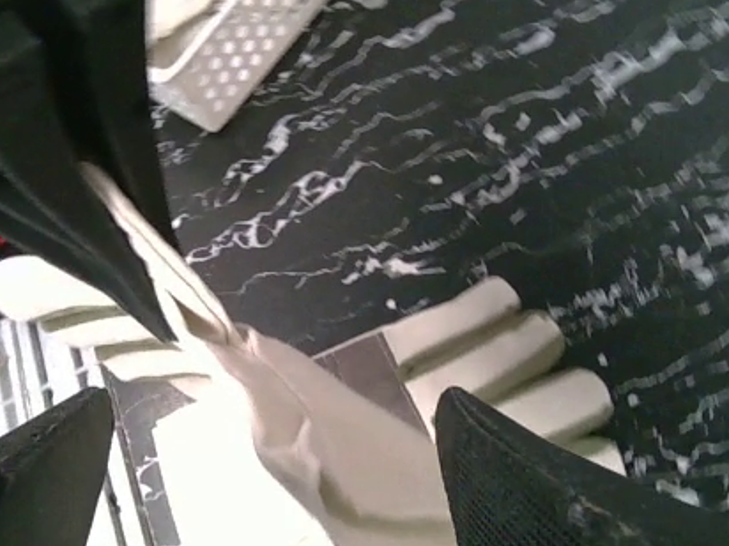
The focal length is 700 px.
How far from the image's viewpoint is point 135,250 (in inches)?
8.07

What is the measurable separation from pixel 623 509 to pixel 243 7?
17.89 inches

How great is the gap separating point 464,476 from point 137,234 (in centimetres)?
12.3

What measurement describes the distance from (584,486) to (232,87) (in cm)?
46.4

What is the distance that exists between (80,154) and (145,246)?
32 mm

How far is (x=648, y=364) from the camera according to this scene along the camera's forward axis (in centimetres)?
39.8

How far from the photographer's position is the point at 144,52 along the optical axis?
177 mm

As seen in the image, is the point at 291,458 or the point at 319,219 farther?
the point at 319,219

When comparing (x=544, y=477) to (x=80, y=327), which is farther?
(x=80, y=327)

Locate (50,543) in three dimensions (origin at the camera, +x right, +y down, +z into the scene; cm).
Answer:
(-4.9, 4.2, 10.0)

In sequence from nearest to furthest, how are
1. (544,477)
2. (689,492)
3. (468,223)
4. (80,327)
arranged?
(544,477) → (80,327) → (689,492) → (468,223)

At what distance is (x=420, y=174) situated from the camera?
47.5 cm

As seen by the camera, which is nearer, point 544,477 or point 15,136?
point 544,477

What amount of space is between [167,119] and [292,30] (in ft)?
0.390

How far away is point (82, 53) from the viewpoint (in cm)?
16.3

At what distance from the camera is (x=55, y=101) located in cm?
17.4

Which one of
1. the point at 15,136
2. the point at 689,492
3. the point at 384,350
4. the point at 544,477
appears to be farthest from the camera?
the point at 384,350

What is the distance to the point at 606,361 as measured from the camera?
1.322 ft

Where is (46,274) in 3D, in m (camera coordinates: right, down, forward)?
(-0.135, 0.000, 0.282)

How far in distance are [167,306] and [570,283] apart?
27.9cm

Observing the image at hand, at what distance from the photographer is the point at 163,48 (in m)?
0.542

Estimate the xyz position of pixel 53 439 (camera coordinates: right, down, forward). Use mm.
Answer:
(-49, 26, 103)

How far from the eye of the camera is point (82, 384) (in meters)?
0.465
